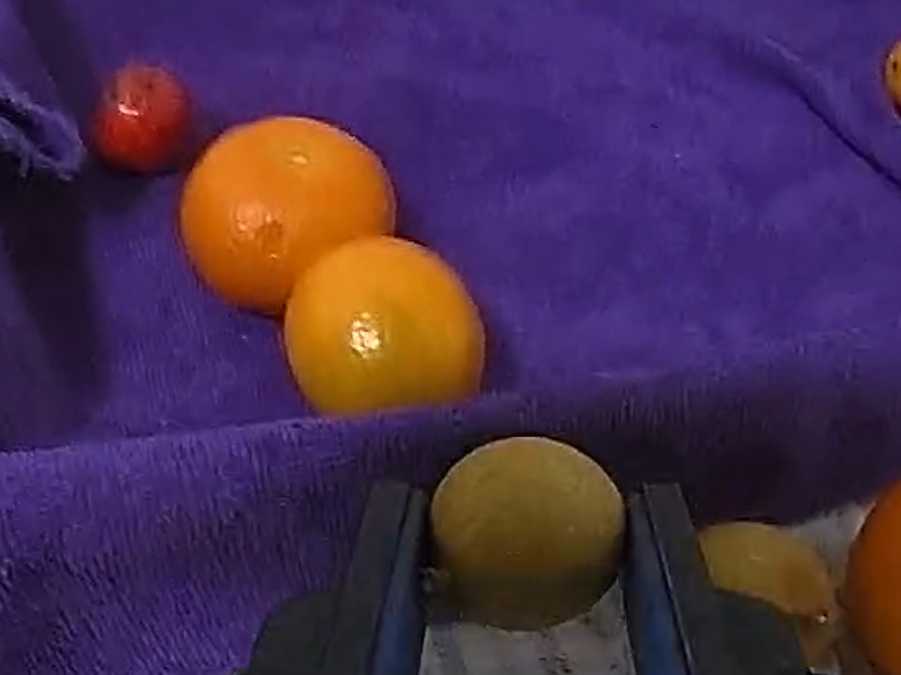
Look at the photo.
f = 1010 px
Question: If this image were projected onto a thin translucent screen, which side of the small yellow-green round fruit at (525,513) would the small red fruit at (142,128) seem to be on, left or right, to someone standing behind the screen?
Answer: Right

Question: Taking x as the pixel column, increasing rightward, which object would argmin over x return: the small yellow-green round fruit at (525,513) or the small red fruit at (142,128)?
Answer: The small red fruit

Question: In a coordinate system for this image where y increases upward, would the small red fruit at (142,128) get a lower y value than the small yellow-green round fruit at (525,513)?
Answer: No

Question: Reading the photo row by row from the top, which of the small yellow-green round fruit at (525,513) or the small red fruit at (142,128) would you reach first?
Answer: The small red fruit

Question: To look directly at the purple towel at (60,477), should a person facing the camera head-on turn right or left?
Answer: Right

